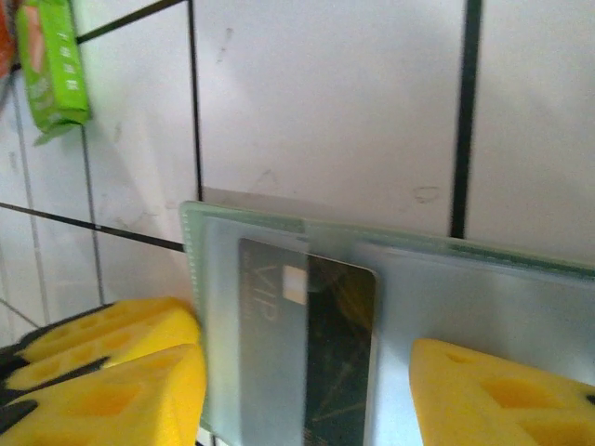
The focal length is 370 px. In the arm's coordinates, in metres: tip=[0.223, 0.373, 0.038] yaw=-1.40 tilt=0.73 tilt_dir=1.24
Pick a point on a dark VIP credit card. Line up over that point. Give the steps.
Dark VIP credit card: at (316, 344)
Where the gripper would land: (354, 330)
Gap right in the image ≈ -0.015 m
Gap up in the image ≈ -0.009 m
Image right, in the arm's axes = (cos(yaw), sin(yaw)) = (cos(-1.40), sin(-1.40)) = (0.170, -0.985)
Image up, in the arm's axes = (-sin(yaw), cos(yaw)) = (0.985, 0.170)
Move = gap right * image right + gap up * image up = -0.015 * (0.170, -0.985) + (-0.009) * (0.985, 0.170) = (-0.011, 0.013) m
New position = tip + move = (0.223, 0.373) + (-0.011, 0.013) = (0.212, 0.386) m
Length of the move = sqrt((-0.011)^2 + 0.013^2) = 0.017 m
Lined up already (within 0.02 m)? 0.017 < 0.02, so yes
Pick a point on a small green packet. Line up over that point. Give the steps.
Small green packet: at (54, 65)
Where the gripper would land: (354, 330)
Gap right in the image ≈ -0.158 m
Gap up in the image ≈ 0.105 m
Image right, in the arm's axes = (cos(yaw), sin(yaw)) = (cos(-1.40), sin(-1.40)) = (0.170, -0.985)
Image up, in the arm's axes = (-sin(yaw), cos(yaw)) = (0.985, 0.170)
Move = gap right * image right + gap up * image up = -0.158 * (0.170, -0.985) + 0.105 * (0.985, 0.170) = (0.077, 0.173) m
New position = tip + move = (0.223, 0.373) + (0.077, 0.173) = (0.300, 0.546) m
Length of the move = sqrt(0.077^2 + 0.173^2) = 0.189 m
Lined up already (within 0.02 m)? 0.189 >= 0.02, so no
